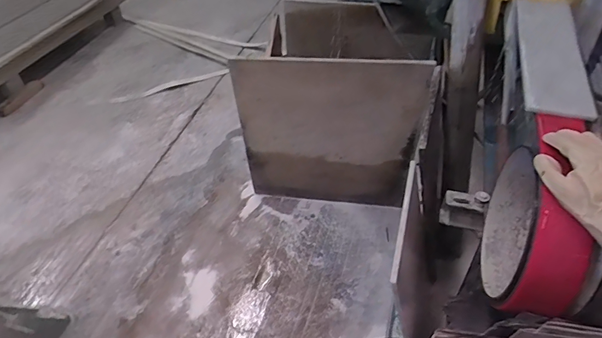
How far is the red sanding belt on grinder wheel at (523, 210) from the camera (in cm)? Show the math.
Endpoints: (555, 114), (532, 313)
Physical span ≈ 33.6 cm
Span in pixels = sqrt((555 - 532)^2 + (313 - 114)^2) = 200 px
Focal length ≈ 400 px
Depth = focal length * physical span / span in pixels = 400 * 33.6 / 200 = 67.2 cm
